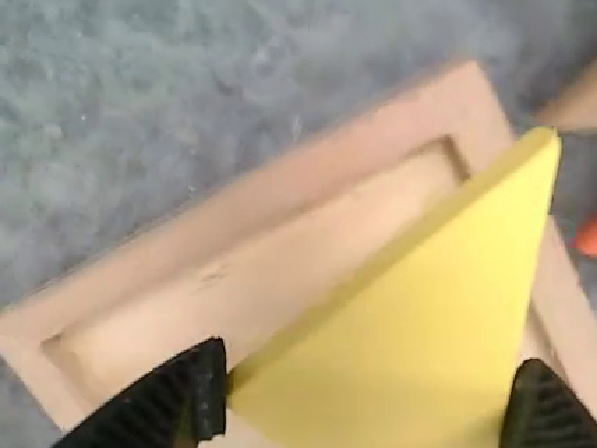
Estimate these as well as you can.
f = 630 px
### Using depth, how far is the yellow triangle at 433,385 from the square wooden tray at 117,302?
8.2 cm

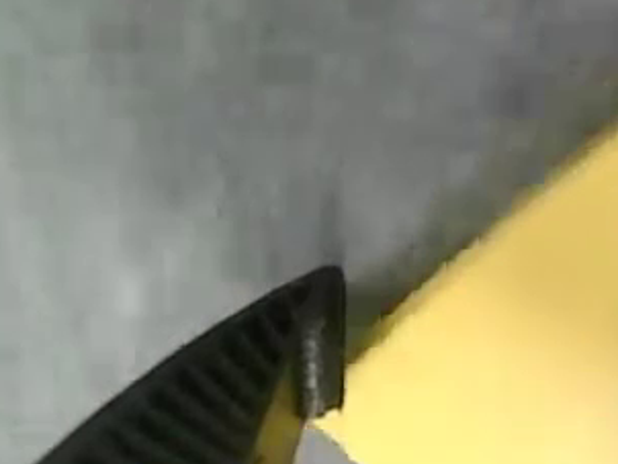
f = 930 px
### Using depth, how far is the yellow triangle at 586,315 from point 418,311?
2.0 cm

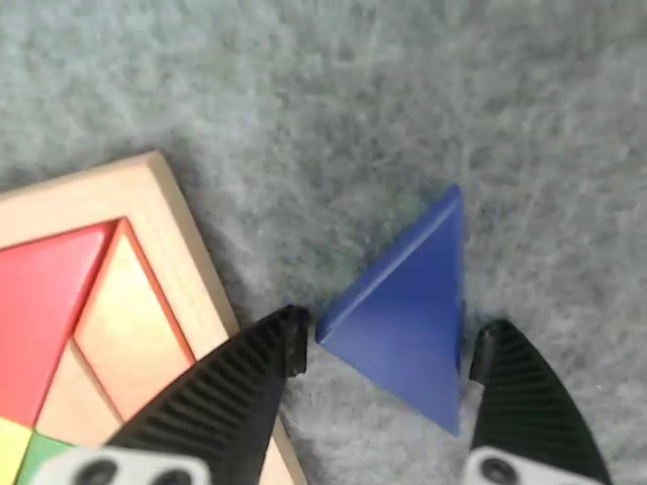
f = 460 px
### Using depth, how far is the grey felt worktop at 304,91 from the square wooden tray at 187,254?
5.2 cm

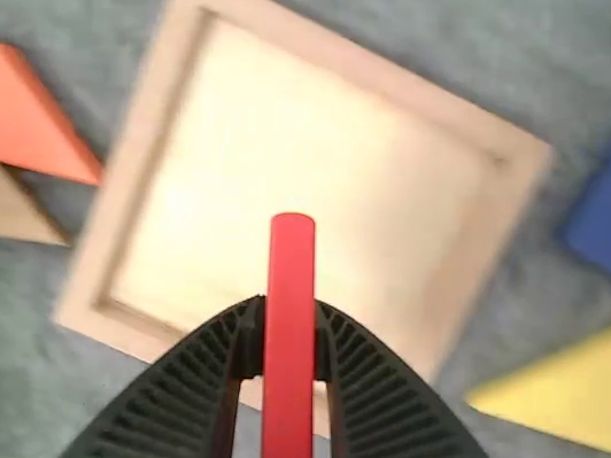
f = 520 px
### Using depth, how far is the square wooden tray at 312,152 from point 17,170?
10.8 cm

